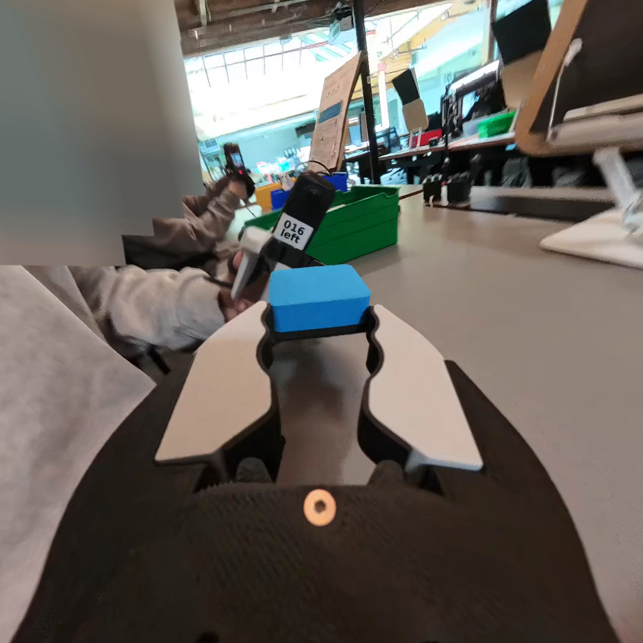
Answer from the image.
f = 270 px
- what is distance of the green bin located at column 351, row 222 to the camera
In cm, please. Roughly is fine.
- 48 centimeters
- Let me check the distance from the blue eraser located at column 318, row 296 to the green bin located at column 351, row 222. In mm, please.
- 394 millimeters
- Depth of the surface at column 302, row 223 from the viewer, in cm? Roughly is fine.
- 30 centimeters
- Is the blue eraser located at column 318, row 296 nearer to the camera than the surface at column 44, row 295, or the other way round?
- the blue eraser located at column 318, row 296
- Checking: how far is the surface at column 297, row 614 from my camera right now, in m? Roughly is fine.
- 0.04 meters
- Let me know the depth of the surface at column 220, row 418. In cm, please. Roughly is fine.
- 7 centimeters
